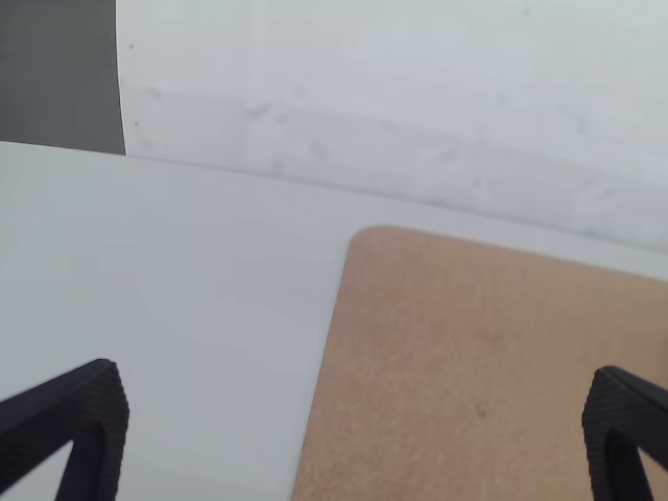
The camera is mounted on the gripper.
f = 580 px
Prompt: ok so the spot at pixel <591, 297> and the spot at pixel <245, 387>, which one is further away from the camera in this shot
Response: The spot at pixel <591, 297>

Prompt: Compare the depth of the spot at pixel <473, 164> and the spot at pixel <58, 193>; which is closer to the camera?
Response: The spot at pixel <58, 193>

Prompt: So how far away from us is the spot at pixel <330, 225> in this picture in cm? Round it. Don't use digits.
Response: Fifty-three centimetres

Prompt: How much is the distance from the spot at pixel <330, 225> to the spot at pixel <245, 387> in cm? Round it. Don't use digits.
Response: Nineteen centimetres

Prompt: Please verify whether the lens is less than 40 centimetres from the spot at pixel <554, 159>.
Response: No

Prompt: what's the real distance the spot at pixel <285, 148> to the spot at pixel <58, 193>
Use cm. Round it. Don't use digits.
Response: Thirty-two centimetres

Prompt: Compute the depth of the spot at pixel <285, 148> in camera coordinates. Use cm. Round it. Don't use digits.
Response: Seventy-five centimetres

